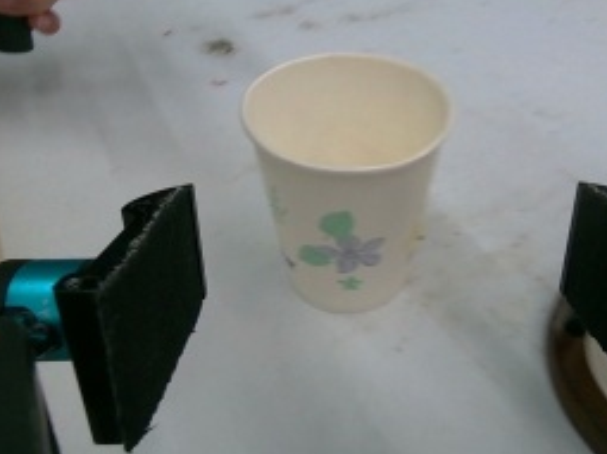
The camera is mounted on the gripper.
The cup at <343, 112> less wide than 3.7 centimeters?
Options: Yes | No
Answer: No
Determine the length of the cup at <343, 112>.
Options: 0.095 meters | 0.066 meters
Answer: 0.095 meters
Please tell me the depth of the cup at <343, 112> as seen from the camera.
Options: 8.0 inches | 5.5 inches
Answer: 8.0 inches
